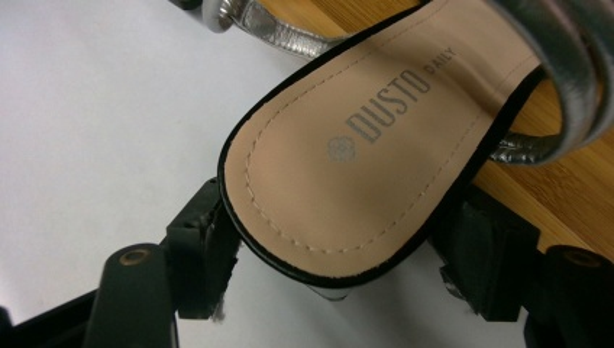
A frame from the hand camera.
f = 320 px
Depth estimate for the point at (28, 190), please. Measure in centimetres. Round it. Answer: Looks like 15 cm.
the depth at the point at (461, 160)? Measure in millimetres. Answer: The point at (461, 160) sits about 80 mm away.
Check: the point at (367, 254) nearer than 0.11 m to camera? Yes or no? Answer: yes
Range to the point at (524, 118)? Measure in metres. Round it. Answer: Roughly 0.14 m from the viewpoint.
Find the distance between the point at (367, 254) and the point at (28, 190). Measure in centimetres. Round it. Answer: The distance is about 17 cm.
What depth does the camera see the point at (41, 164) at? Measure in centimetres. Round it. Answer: 16 cm from the camera.
